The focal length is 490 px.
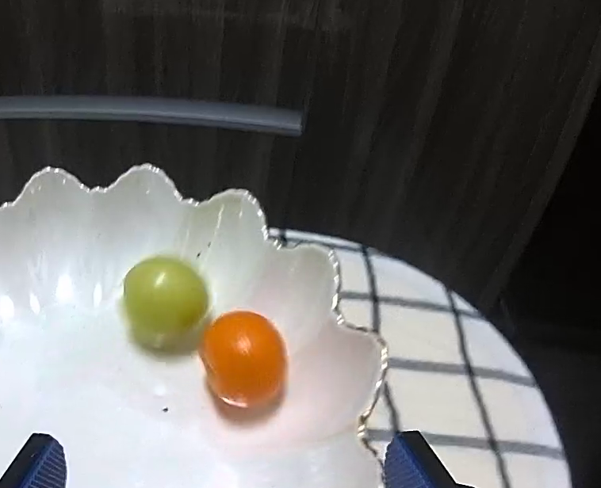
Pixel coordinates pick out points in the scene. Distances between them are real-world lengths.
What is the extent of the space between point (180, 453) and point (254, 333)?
0.232 feet

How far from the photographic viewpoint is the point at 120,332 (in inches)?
10.51

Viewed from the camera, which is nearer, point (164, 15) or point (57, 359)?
point (57, 359)

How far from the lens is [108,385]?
0.240 meters

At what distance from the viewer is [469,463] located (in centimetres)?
24.8

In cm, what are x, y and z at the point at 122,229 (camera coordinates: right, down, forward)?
(-10.9, -1.0, 28.8)

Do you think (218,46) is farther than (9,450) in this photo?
Yes

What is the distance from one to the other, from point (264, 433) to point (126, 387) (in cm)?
7.9

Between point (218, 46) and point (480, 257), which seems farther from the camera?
point (480, 257)

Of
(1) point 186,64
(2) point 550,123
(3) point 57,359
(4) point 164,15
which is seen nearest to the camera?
(3) point 57,359

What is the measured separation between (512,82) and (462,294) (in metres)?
0.416

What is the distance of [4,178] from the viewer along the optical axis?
0.705m

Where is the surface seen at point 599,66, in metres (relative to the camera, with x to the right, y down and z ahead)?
(0.432, -0.262, 0.570)

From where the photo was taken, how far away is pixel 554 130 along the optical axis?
0.668 metres

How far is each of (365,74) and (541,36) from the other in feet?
0.861

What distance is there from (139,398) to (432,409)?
0.555 feet

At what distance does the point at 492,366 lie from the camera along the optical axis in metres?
0.307

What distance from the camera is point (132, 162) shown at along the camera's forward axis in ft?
2.297

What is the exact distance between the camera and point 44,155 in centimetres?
68.4

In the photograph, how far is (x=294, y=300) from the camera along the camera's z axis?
25.6 cm

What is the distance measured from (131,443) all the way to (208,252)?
0.400 ft

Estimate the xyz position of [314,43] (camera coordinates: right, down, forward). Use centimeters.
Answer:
(2.5, -26.1, 60.3)

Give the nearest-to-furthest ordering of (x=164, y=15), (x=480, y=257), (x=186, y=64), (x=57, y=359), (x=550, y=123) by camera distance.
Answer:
(x=57, y=359), (x=164, y=15), (x=186, y=64), (x=550, y=123), (x=480, y=257)
